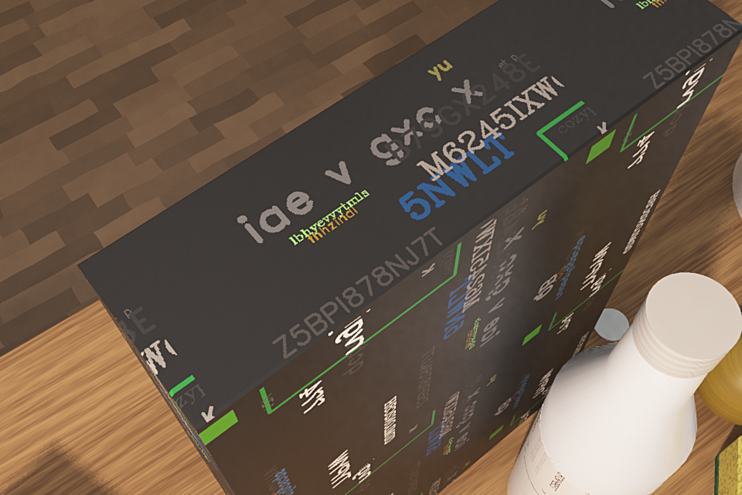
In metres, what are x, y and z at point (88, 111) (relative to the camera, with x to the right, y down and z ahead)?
(-0.457, -0.220, 1.379)

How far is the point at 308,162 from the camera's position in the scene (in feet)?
0.734

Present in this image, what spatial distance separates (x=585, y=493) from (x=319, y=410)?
17.2 centimetres

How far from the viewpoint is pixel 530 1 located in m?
0.252

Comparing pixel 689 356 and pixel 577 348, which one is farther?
pixel 577 348

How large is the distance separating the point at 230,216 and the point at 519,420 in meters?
0.305

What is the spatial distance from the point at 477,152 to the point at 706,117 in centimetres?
43.3

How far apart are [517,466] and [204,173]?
967 millimetres

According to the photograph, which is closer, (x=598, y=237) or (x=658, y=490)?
(x=598, y=237)

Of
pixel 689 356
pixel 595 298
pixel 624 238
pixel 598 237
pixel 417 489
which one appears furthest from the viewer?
pixel 417 489

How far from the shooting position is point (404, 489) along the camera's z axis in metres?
0.396

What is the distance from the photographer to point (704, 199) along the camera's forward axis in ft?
1.852

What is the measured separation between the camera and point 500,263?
24.9 cm

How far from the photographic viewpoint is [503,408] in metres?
0.418

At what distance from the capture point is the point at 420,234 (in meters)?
0.212

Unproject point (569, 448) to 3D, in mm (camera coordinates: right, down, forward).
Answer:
(79, 80, 340)

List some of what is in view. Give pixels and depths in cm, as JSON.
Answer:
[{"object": "coin", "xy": [611, 325], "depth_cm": 51.8}]

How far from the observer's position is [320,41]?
1.448m
